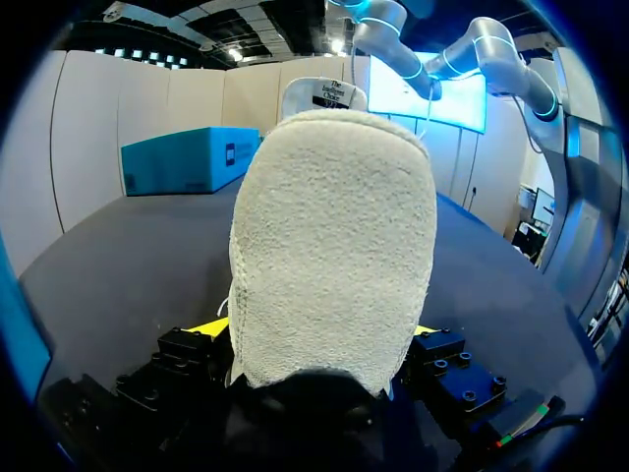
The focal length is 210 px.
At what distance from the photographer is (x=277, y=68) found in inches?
69.70

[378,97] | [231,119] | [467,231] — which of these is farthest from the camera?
[231,119]

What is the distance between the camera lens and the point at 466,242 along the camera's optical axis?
279 millimetres

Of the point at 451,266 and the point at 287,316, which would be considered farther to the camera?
the point at 451,266

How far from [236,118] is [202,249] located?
259.9 cm

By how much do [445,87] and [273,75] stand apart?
1834mm

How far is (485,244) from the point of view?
28.0cm

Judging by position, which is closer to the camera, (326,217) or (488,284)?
(326,217)

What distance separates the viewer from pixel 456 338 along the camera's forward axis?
6.4cm

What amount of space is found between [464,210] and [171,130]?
273.4cm

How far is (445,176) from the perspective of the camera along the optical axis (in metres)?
1.684

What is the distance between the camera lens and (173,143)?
0.331 meters

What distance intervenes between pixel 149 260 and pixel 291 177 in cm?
22.0

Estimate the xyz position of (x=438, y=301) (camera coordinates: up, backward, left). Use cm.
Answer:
(-5.6, -16.1, -11.6)

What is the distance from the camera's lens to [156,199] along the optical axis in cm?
36.4

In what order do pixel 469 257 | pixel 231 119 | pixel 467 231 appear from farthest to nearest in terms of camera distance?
pixel 231 119 > pixel 467 231 > pixel 469 257

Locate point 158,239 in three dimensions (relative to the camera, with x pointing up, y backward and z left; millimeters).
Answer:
(2, -218, 201)

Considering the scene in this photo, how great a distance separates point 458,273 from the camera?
201 millimetres

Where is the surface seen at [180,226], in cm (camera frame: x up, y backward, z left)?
(2.0, -25.4, 18.9)

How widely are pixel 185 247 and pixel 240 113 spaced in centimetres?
257.2

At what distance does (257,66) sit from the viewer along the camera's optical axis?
179.1 cm

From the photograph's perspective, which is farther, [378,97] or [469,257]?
[378,97]

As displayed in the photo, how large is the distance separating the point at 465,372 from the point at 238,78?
295.2cm
